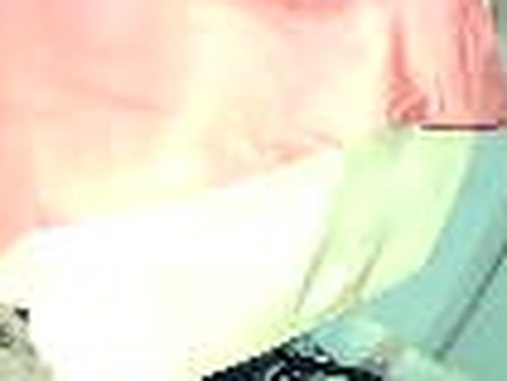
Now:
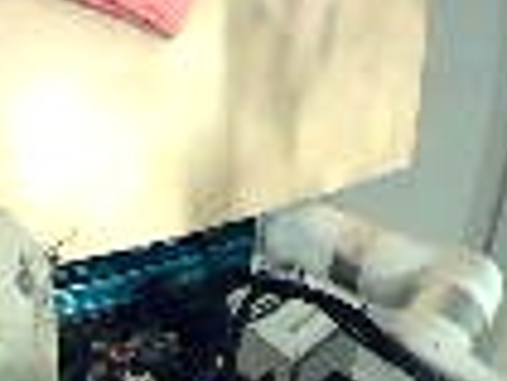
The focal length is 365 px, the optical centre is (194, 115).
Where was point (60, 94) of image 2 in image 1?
[237, 275]
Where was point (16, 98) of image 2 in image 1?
[207, 284]
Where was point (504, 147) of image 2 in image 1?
[496, 251]
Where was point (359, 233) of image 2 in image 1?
[389, 348]
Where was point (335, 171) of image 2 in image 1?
[375, 285]
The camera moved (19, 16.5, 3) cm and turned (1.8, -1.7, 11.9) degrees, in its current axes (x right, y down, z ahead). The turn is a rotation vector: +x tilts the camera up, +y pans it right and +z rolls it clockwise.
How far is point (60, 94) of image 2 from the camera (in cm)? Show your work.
In image 1: (237, 275)
Lens distortion: too large to triangulate
Depth by eye ≈ 28.8 cm
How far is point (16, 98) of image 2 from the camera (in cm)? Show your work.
In image 1: (207, 284)
Lens distortion: too large to triangulate
Depth by eye ≈ 26.8 cm
